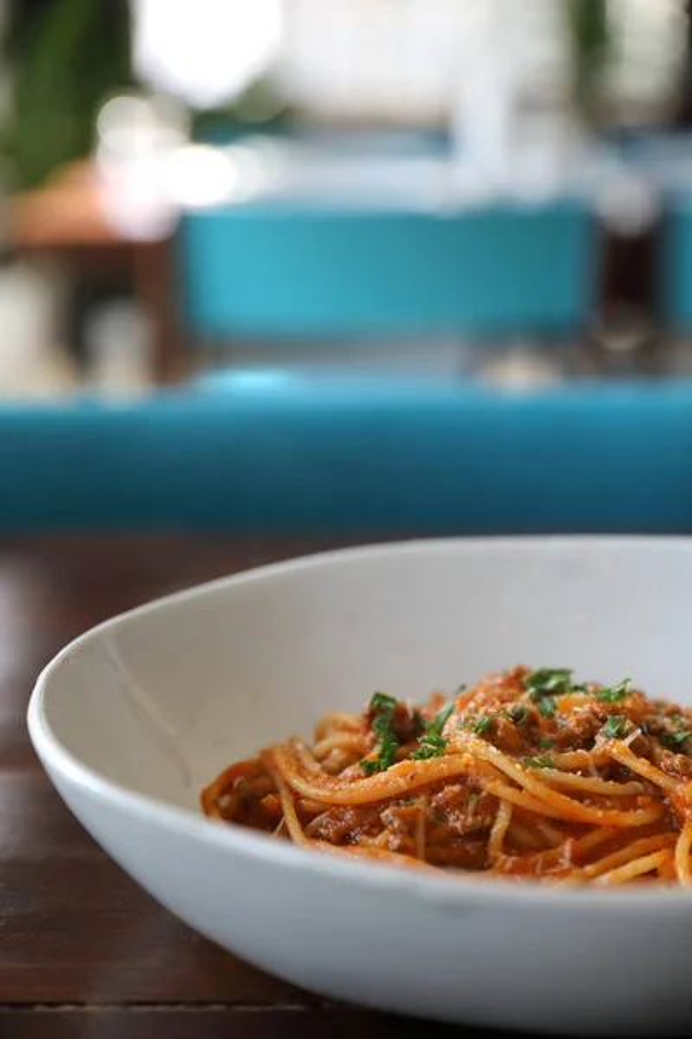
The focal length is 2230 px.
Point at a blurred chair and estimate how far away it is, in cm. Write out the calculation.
Pixel: (386, 269)
Opposite edges: (182, 272), (594, 269)
Apparent size = √((594 − 182)² + (272 − 269)²) = 412 px
True size ≈ 44.0 cm
Depth = focal length × true size ÷ apparent size = 2230 × 44.0 ÷ 412 = 238.2 cm
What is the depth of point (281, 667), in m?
1.094
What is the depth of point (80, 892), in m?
0.979
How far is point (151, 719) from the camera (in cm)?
103.1
